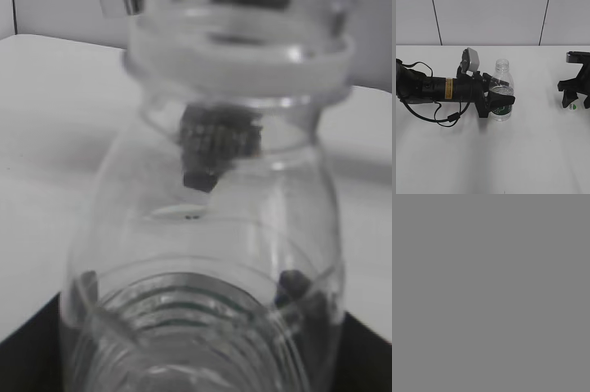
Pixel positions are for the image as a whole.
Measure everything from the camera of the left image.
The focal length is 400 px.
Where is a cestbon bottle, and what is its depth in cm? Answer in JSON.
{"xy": [204, 246], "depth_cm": 25.6}
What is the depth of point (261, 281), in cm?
23.9
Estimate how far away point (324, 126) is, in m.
0.458
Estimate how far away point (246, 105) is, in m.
0.479
